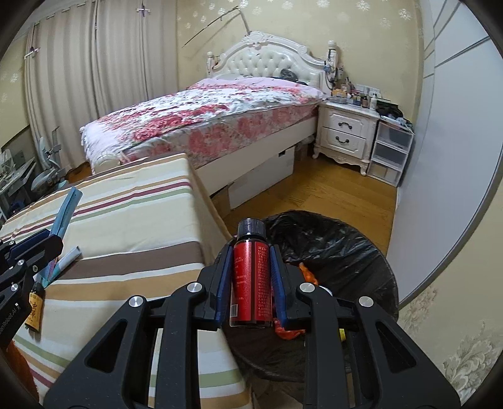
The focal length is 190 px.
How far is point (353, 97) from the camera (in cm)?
145.6
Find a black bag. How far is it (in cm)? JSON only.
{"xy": [339, 248], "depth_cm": 30.5}
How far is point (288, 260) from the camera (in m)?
0.322
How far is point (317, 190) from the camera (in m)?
1.373
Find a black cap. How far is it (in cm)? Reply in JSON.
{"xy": [251, 227], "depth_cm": 12.7}
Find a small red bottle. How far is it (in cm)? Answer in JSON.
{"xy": [251, 283], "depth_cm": 9.4}
